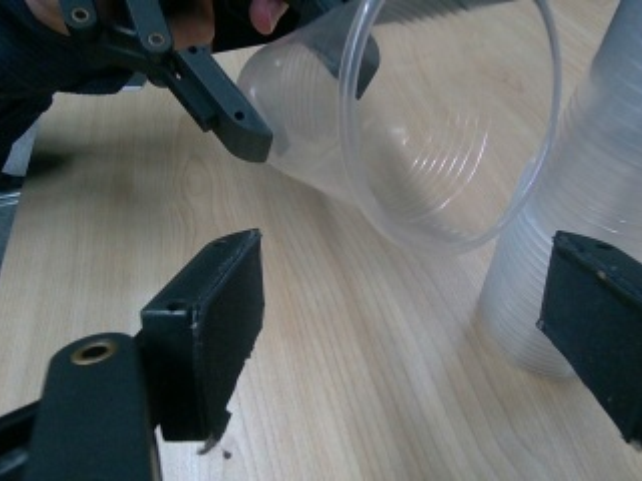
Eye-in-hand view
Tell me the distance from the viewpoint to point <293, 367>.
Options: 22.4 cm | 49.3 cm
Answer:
22.4 cm
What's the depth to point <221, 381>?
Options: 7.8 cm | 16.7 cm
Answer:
7.8 cm
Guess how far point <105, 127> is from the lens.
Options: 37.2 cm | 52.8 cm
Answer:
37.2 cm
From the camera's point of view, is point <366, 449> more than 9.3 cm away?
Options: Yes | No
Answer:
Yes
